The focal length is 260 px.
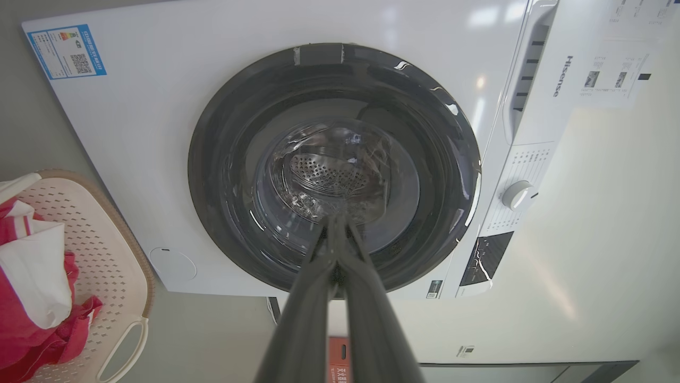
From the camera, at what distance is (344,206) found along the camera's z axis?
513 mm

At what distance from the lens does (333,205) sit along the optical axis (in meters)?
0.51

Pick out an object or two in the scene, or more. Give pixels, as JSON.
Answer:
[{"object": "steel drum", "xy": [327, 181]}, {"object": "blue label", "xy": [67, 51]}]
